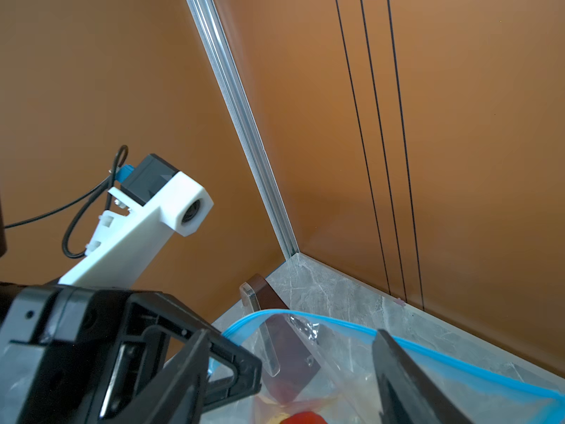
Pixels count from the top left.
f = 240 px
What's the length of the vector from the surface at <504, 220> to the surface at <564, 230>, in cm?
approx 5 cm

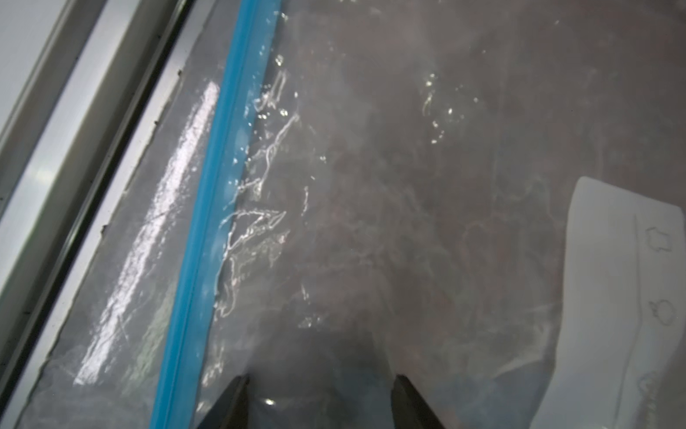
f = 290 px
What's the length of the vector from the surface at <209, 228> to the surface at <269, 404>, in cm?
approx 6 cm

